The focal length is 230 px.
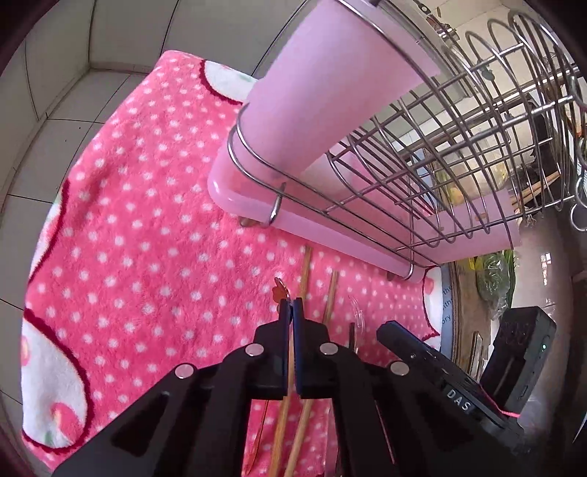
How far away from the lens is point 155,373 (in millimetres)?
116

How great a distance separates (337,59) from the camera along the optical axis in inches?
2.48

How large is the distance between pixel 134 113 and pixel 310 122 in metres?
0.16

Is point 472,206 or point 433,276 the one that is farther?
point 433,276

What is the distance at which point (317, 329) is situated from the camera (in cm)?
9.5

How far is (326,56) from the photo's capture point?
0.06 metres

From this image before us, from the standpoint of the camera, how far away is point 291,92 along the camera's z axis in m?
0.09

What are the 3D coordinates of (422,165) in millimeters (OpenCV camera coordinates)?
(71, -45, 101)

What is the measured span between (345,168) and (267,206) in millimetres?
99

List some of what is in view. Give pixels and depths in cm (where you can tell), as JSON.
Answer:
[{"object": "wire dish rack", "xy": [385, 190]}, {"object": "pink dotted towel", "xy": [146, 220], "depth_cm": 13.7}, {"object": "thin orange utensil", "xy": [279, 287], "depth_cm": 18.3}]

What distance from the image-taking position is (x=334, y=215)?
0.18 metres

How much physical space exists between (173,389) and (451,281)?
0.47 metres

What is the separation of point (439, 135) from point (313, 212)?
1.635ft

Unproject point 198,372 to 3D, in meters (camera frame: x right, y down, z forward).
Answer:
(-0.033, 0.043, 0.066)

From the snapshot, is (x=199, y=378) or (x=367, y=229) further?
(x=367, y=229)

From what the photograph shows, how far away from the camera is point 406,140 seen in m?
0.95

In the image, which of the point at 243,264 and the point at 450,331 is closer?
the point at 243,264

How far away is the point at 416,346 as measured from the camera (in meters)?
0.15
